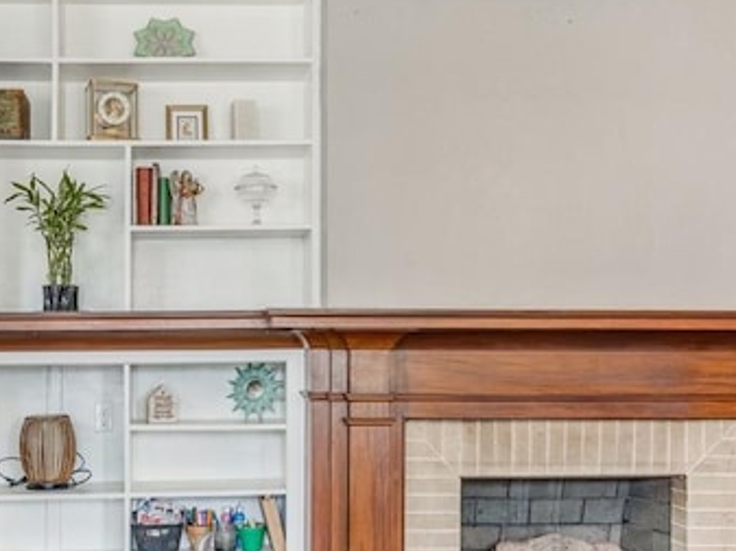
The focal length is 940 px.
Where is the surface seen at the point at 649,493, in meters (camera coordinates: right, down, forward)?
(1.00, 0.78, 3.38)

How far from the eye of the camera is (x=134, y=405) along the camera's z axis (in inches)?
135

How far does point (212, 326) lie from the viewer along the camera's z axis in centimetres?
306

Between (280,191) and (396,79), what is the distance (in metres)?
0.61

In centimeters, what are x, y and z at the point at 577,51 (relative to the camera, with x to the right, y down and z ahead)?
(71, -75, 334)

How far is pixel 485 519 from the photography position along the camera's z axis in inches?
132

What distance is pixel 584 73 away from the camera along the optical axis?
11.0 feet

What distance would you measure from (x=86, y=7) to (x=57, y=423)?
1504mm

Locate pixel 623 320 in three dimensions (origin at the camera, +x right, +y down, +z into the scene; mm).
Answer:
(790, 144, 2996)

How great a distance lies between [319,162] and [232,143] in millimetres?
309

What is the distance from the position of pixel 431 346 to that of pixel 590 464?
2.21 feet

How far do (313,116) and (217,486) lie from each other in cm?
134

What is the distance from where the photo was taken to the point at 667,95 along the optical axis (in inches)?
133

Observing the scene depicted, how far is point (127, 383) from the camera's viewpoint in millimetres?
3150

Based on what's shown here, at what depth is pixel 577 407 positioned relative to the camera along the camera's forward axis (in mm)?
3134

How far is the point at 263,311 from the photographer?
299 cm

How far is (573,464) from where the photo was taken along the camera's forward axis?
314 cm

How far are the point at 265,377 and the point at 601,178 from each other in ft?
4.49
